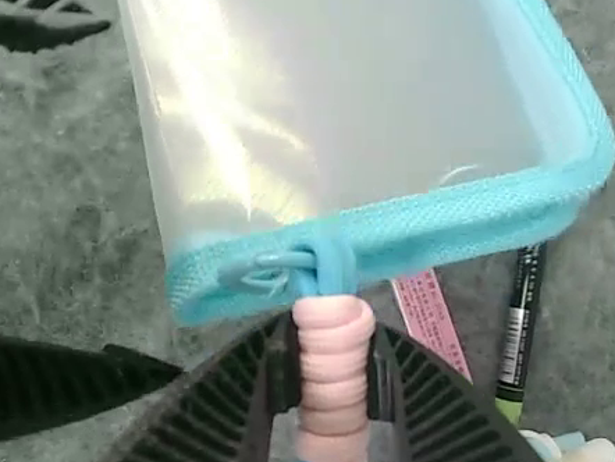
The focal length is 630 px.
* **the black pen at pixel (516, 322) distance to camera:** 232 millimetres.
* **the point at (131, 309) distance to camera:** 231 millimetres.
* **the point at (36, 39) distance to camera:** 137 millimetres.
